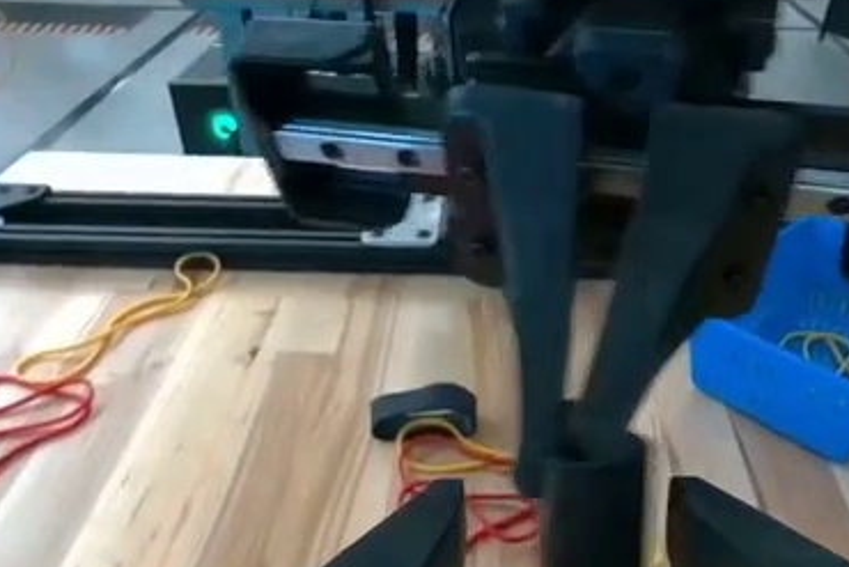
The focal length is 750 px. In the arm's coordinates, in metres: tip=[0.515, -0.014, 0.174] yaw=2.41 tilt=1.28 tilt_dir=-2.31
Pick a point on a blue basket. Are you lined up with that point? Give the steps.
Blue basket: at (785, 389)
Spot straight below the gripper: (576, 514)
Gap right in the image ≈ 0.129 m
Gap up in the image ≈ 0.218 m
Image right, in the arm's axes = (cos(yaw), sin(yaw)) = (cos(2.41), sin(2.41)) = (-0.744, 0.668)
Image up, in the arm's axes = (-sin(yaw), cos(yaw)) = (-0.668, -0.744)
Move = gap right × image right + gap up × image up = 0.129 × (-0.744, 0.668) + 0.218 × (-0.668, -0.744) = (-0.242, -0.076) m
New position = tip + move = (0.515, -0.014) + (-0.242, -0.076) = (0.273, -0.090) m
Distance to move = √((-0.242)² + (-0.076)²) = 0.254 m
Lined up (within 0.02 m)? 0.254 ≥ 0.02, so no
